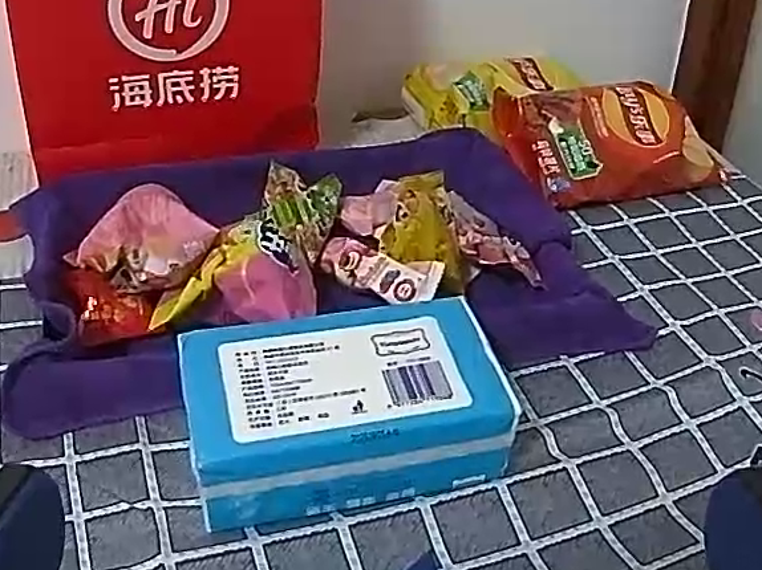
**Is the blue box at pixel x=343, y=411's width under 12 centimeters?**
Yes.

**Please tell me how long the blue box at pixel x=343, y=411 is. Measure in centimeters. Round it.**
16

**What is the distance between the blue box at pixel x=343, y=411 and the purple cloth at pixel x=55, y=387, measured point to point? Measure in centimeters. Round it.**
16

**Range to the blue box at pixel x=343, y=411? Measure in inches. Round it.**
15

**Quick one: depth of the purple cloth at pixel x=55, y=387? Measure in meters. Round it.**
0.41

